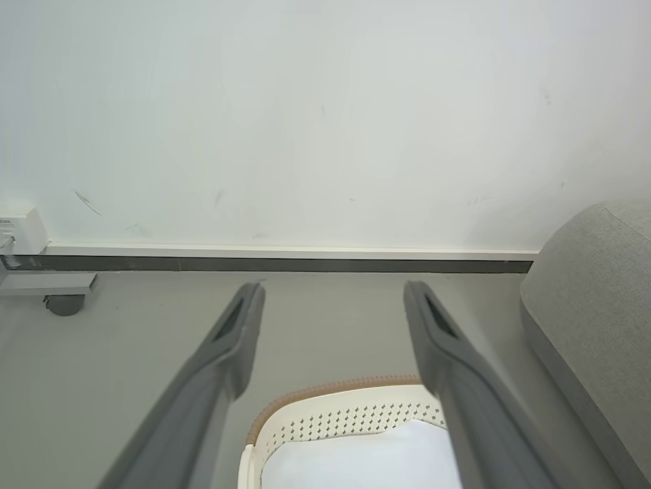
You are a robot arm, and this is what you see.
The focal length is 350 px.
The spot at pixel 53,186 and the basket at 332,413 differ in depth, and the closer of them is the basket at 332,413.
The spot at pixel 76,230 lies at roughly 74.6 centimetres from the camera.
From the lens, the spot at pixel 289,141 is about 68.3 centimetres away.
The spot at pixel 116,191 sits 70.6 centimetres from the camera.
Between the spot at pixel 592,464 and the spot at pixel 23,184, the one more in the foreground is the spot at pixel 592,464.
From where the picture was taken, the spot at pixel 332,376 is about 61.9 centimetres away.
The segment joining the basket at 332,413 and the spot at pixel 289,141 has a length of 48.9 centimetres.
